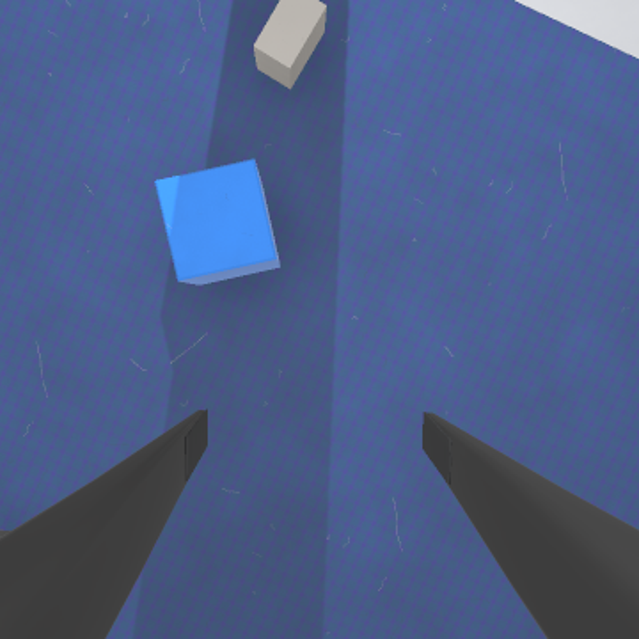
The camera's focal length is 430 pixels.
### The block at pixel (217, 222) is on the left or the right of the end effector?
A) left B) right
A)

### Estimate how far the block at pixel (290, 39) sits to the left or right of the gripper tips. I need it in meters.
Left by 0.011 m

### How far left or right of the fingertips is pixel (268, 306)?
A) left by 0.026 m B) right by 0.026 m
A)

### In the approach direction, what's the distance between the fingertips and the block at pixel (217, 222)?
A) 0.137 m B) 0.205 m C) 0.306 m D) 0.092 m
D)

